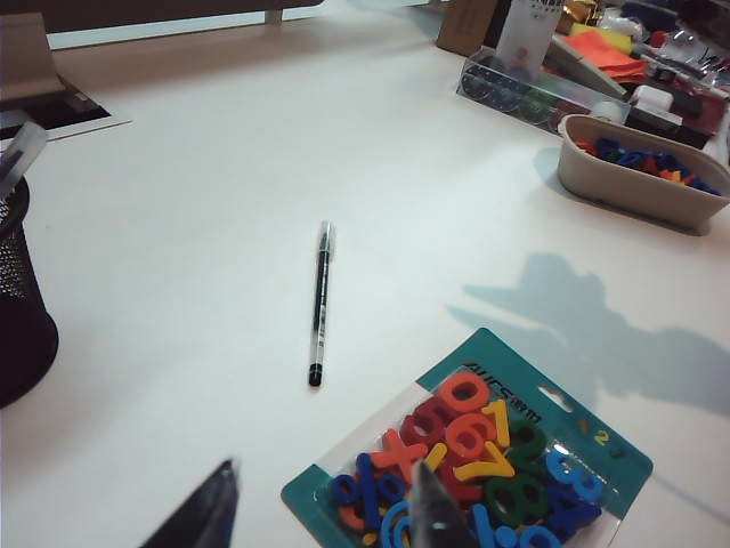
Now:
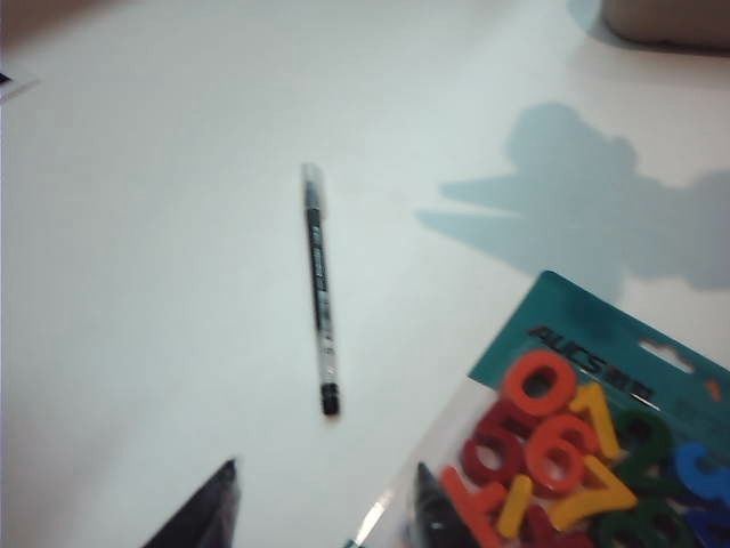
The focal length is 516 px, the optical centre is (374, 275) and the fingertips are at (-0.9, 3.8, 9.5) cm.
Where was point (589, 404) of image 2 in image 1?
[495, 411]
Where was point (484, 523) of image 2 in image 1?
[409, 465]
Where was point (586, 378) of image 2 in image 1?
[496, 397]
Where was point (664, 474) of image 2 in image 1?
[537, 463]
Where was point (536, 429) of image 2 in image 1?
[456, 418]
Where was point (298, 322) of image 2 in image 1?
[300, 322]
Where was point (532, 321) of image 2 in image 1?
[466, 358]
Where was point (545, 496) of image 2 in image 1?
[454, 458]
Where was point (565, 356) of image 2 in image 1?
[485, 382]
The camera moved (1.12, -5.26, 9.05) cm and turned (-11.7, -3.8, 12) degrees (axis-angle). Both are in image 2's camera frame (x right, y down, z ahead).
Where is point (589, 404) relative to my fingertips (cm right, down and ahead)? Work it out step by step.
In image 1: (495, 411)
Lens distortion: small
Without the rotation = (495, 411) rotated by (11.7, 3.8, -12) degrees = (542, 274)
Shift in y = 274 - 404 = -130 px
Pixels from centre = 274 - 275 = -1 px
Depth = (focal length * move down - pixels from centre * move ahead) / shift = (516 * (-5.26) - (-1) * 9.05) / (-130) = (-2714.16 - (-9.05)) / (-130) = -2705.11 / (-130) = 20.8 cm
Right of the camera = (x - centre x) * depth / focal length = (589 - 374) * 20.8 / 516 = 8.7 cm
Down from the camera = (y - centre y) * depth / focal length = (404 - 275) * 20.8 / 516 = 5.2 cm
Offset = (right, down, depth) - fingertips = (8.7, 5.2, 20.8) - (-0.9, 3.8, 9.5) = (9.6, 1.4, 11.3) cm
If I closed now, would that point be between the fingertips? no
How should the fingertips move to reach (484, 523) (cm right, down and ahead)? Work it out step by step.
In image 1: (409, 465)
Lens distortion: small
Without the rotation = (409, 465) rotated by (11.7, 3.8, -12) degrees = (467, 340)
Shift in y = 340 - 523 = -183 px
Pixels from centre = 340 - 275 = 65 px
Depth = (focal length * move down - pixels from centre * move ahead) / shift = (516 * (-5.26) - 65 * 9.05) / (-183) = (-2714.16 - 588.25) / (-183) = -3302.41 / (-183) = 18.0 cm
Right of the camera = (x - centre x) * depth / focal length = (484 - 374) * 18.0 / 516 = 3.8 cm
Down from the camera = (y - centre y) * depth / focal length = (523 - 275) * 18.0 / 516 = 8.7 cm
Offset = (right, down, depth) - fingertips = (3.8, 8.7, 18.0) - (-0.9, 3.8, 9.5) = (4.7, 4.9, 8.5) cm
If I closed now, would that point be between the fingertips? no
